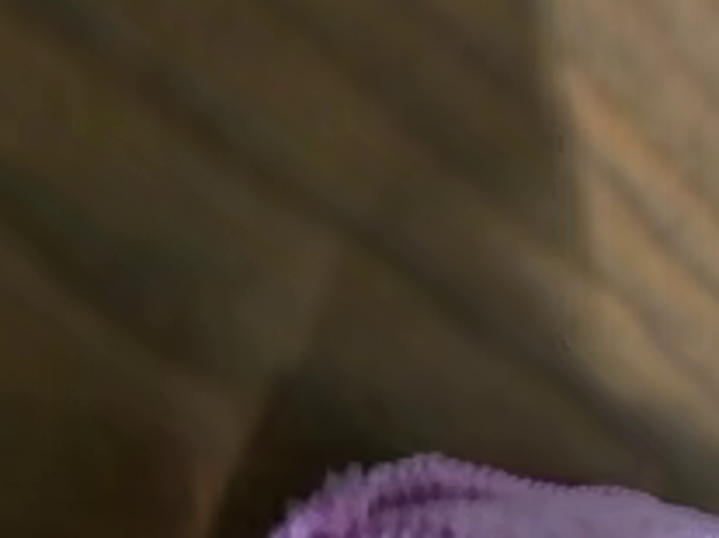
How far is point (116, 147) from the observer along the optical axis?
10.4 centimetres

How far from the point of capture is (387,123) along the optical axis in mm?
124

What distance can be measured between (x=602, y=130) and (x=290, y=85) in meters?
0.051

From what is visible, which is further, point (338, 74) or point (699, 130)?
point (699, 130)

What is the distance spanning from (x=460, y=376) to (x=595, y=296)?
1.05 inches

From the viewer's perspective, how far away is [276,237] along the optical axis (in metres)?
0.116

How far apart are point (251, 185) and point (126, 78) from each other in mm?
16

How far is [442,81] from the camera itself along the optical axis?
0.128 metres

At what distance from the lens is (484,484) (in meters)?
0.137

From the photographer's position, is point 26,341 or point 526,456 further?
point 526,456

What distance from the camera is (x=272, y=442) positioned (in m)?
0.120

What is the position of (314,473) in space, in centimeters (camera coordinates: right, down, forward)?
(-0.4, 2.2, 12.4)

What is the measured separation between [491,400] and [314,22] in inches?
2.09

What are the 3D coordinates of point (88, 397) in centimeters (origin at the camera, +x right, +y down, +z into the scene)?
(-2.3, 1.2, 10.6)

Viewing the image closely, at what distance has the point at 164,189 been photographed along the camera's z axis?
0.353 feet

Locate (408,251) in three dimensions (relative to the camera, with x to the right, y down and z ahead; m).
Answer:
(0.006, -0.002, 0.129)

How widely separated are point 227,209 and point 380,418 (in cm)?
3.2

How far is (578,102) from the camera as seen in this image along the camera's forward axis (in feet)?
0.473

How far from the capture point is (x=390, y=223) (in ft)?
0.415

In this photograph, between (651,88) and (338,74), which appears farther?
(651,88)

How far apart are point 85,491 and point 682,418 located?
10.0 centimetres
